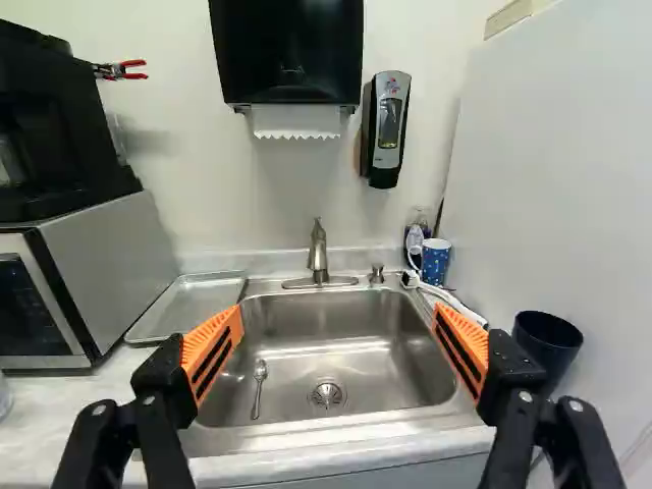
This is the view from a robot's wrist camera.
Tell me the distance from the camera to the towel dispenser at x=287, y=51. 47.1 cm
The dark cup at x=548, y=346 is it farther from camera than the steel sink at x=408, y=357? True or false? False
What's the z-distance of the flat metal tray at x=187, y=307 from the camera? 71.2 cm
So which is further, the faucet at x=318, y=255 or the blue patterned cup at x=435, y=264? The blue patterned cup
What's the distance from my viewpoint to the soap dispenser at x=387, y=126? 66.4 cm
